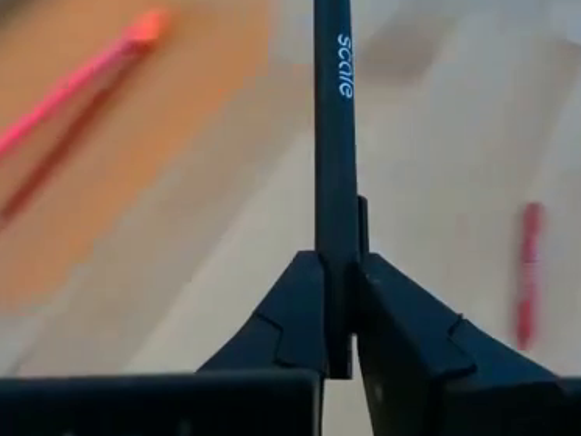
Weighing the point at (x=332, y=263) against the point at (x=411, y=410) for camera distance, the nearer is the point at (x=411, y=410).
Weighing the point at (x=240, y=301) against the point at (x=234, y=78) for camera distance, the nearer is the point at (x=240, y=301).
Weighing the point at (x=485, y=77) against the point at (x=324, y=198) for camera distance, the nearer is the point at (x=324, y=198).
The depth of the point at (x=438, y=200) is 12 inches.
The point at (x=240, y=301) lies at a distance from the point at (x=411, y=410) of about 8 inches.
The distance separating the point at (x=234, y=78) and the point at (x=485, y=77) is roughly 7 inches.
